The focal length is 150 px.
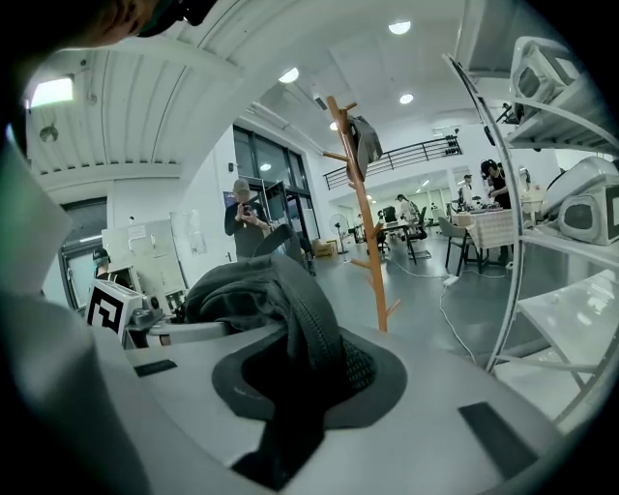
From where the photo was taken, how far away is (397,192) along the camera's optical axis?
17.213ft

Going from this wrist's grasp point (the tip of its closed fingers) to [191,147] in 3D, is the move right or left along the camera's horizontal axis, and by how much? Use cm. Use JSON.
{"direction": "left", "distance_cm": 160.7}

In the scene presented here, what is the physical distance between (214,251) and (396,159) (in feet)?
21.692

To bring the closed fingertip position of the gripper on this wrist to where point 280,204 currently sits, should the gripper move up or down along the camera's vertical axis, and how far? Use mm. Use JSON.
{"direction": "up", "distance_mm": 1143}

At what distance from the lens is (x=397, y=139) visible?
451.9 centimetres

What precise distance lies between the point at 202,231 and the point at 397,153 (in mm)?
6748

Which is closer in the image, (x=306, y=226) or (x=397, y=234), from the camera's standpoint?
(x=397, y=234)

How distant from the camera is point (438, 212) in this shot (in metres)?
4.026

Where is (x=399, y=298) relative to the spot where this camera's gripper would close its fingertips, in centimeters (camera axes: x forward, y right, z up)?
(140.8, 103.6, -55.7)

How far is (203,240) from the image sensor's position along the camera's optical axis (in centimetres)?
193.2

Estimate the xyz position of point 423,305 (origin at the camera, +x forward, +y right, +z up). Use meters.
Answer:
(1.215, 1.126, -0.596)

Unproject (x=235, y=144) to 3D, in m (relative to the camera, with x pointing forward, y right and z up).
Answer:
(3.197, -2.084, 2.766)

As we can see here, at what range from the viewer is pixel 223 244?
2.406m

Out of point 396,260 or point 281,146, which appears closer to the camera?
point 396,260

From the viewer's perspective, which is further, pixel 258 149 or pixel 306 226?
pixel 306 226

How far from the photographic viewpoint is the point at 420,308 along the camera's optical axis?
1182 millimetres

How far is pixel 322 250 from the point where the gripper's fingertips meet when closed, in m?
4.770

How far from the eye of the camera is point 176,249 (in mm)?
1553

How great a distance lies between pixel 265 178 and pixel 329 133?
3.414 m

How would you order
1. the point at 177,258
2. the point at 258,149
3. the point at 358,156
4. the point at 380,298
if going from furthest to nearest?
the point at 258,149 → the point at 177,258 → the point at 380,298 → the point at 358,156

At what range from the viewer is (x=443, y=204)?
433.4 cm

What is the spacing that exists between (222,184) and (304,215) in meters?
3.080

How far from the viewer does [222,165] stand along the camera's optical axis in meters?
2.563

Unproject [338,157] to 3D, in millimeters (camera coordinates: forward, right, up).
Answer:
(464, 90, 317)

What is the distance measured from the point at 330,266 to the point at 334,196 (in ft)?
12.401

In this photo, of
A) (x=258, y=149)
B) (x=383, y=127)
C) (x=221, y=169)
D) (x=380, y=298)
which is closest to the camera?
(x=380, y=298)

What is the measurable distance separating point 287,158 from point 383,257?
466.0 centimetres
